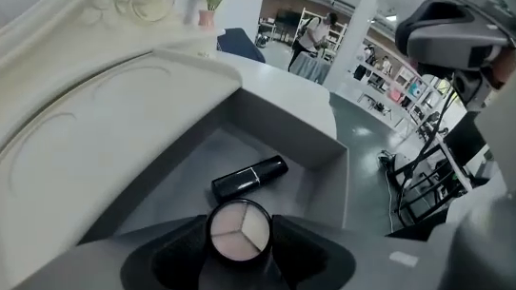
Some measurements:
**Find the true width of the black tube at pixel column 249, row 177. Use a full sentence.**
Width-wise, the black tube at pixel column 249, row 177 comes in at 2.1 centimetres.

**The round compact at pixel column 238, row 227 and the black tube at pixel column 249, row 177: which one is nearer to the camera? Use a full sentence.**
Between the round compact at pixel column 238, row 227 and the black tube at pixel column 249, row 177, the one that comes first in depth is the round compact.

